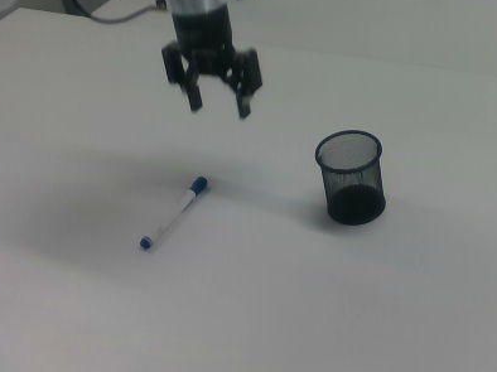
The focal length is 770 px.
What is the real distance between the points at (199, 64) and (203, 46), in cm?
5.5
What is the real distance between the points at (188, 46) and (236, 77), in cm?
8.2
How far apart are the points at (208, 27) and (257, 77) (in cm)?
10.0
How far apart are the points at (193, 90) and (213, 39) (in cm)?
11.9
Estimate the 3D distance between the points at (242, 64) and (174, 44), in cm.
12.0
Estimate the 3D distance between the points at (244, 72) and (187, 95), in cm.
12.2
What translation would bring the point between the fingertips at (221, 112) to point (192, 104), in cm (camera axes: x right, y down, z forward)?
-4.2, -1.3, 0.2
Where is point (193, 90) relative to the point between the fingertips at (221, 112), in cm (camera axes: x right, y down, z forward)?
-4.0, -3.3, -0.1
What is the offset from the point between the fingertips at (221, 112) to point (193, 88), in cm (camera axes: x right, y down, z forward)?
-4.0, -3.4, -0.1
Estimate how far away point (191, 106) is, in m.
1.10
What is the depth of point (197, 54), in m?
1.05
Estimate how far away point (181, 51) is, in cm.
106.0
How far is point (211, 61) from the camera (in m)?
1.03
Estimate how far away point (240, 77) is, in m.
1.06
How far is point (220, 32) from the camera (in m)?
1.01
